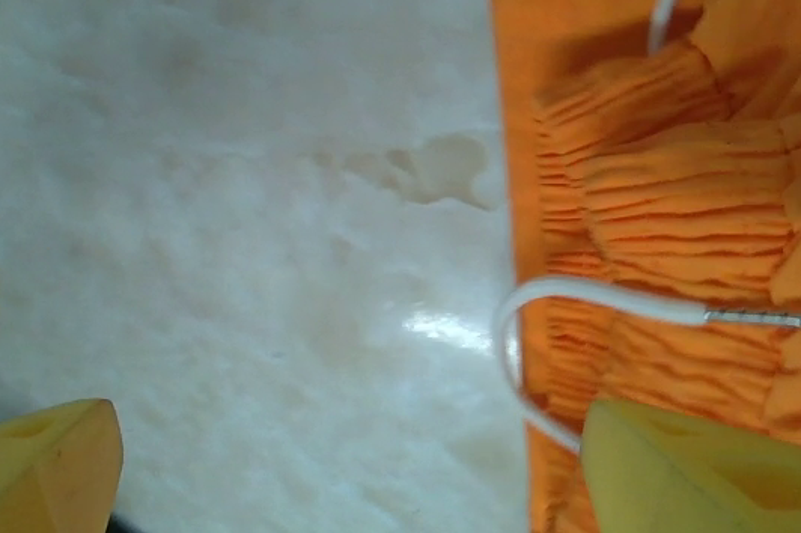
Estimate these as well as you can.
If you crop this photo from the top edge downward, is the waistband at [649, 214] the last of the two to be cut away, compared with the drawstring at [590, 297]?
=> no
Measuring x from the photo's centre, increasing to the left, is the drawstring at [590, 297]'s horizontal error positive or negative?
=> negative
Once the photo is flipped top to bottom, which side of the frame holds the waistband at [649, 214], right or left?
=> right
